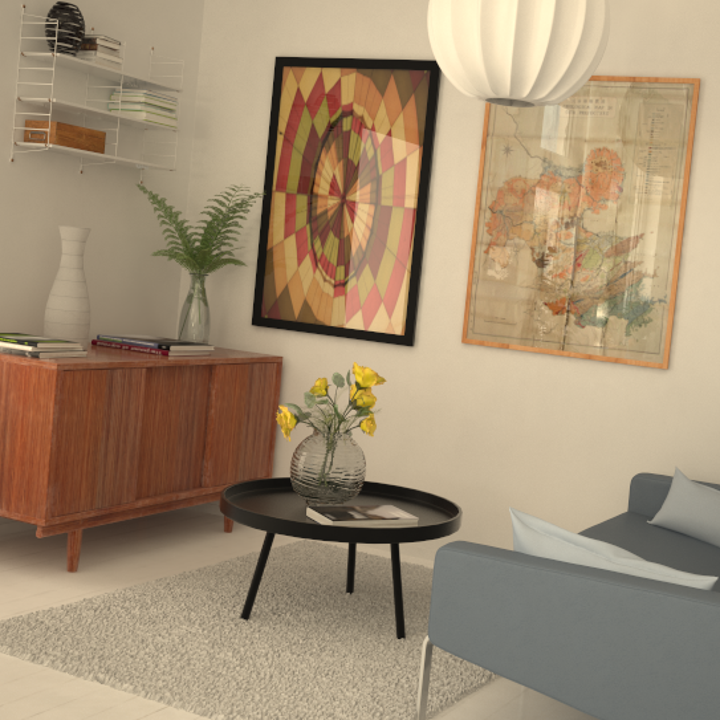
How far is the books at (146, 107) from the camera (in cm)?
470.8
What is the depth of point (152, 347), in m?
4.584
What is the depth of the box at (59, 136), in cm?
434.6
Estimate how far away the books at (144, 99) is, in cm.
469.6
